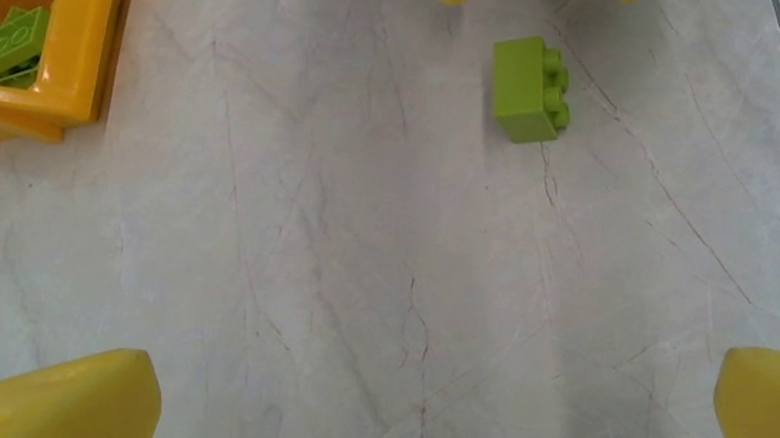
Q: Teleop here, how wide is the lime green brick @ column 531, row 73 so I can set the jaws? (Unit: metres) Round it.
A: 0.03 m
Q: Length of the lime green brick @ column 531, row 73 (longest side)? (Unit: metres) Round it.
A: 0.04 m
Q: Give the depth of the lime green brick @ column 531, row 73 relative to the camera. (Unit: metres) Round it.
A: 0.21 m
